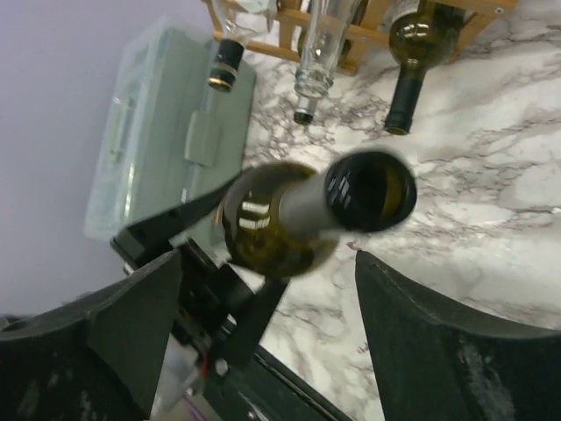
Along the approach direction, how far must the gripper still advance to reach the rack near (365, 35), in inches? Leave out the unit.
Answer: 14.2
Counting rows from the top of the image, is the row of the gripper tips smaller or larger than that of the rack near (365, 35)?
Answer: Larger
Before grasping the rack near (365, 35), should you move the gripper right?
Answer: Yes
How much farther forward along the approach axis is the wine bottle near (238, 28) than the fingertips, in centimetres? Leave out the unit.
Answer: 31.8
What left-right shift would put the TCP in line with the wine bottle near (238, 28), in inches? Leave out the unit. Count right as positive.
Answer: -1.6
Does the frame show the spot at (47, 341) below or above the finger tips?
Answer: Below
